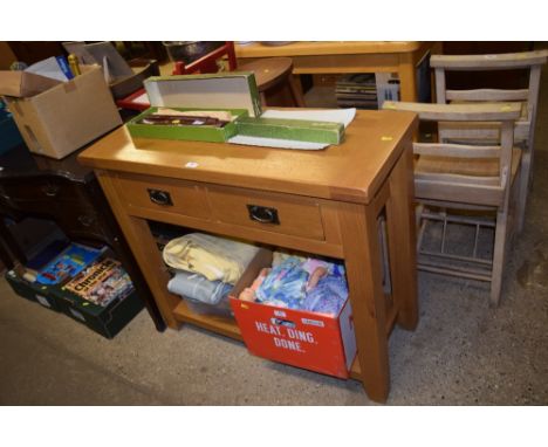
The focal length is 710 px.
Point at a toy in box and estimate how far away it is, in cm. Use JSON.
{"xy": [197, 107], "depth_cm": 201.5}
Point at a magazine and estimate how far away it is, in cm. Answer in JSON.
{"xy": [101, 282], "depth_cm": 255.2}
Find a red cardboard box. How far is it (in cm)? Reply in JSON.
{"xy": [294, 330], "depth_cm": 195.8}
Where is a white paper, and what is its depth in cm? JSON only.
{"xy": [298, 115], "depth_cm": 192.4}
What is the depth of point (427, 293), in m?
2.397
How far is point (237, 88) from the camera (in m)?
1.902
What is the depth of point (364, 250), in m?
1.711
